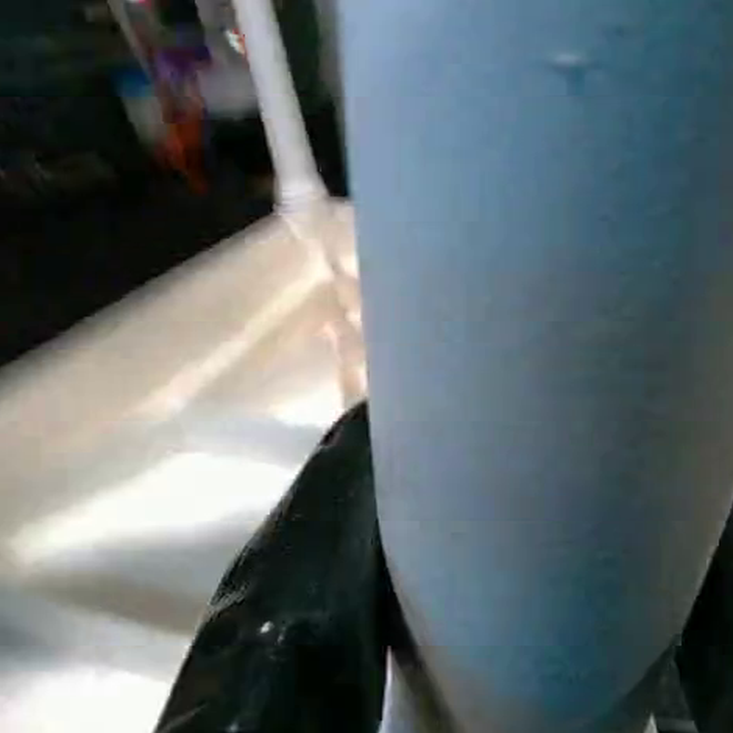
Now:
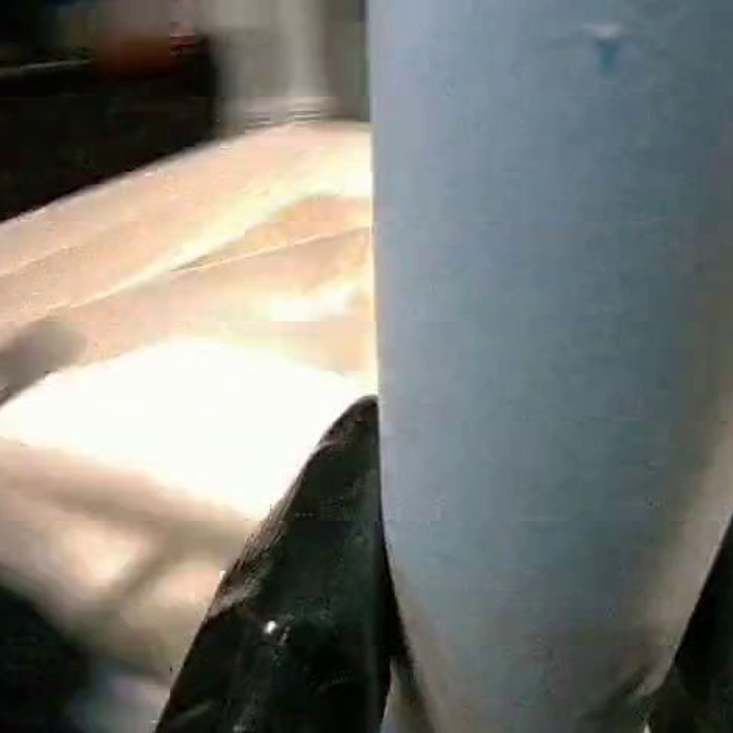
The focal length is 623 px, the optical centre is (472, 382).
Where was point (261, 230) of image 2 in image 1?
[238, 360]
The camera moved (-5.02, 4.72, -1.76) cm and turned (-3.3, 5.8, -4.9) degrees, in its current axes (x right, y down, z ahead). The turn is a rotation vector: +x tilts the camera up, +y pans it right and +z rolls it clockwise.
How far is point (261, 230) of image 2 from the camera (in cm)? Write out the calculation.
In image 1: (238, 360)
Lens distortion: small
Without the rotation = (238, 360) rotated by (3.3, -5.8, 4.9) degrees = (166, 298)
Disparity in x = 166 − 261 = -95 px
Pixels from centre = 166 − 472 = -306 px
Depth = (focal length × move right − pixels from centre × move ahead) / disparity = (623 × (-5.02) − (-306) × (-1.76)) / (-95) = (-3127.46 − 538.56) / (-95) = -3666.02 / (-95) = 38.6 cm
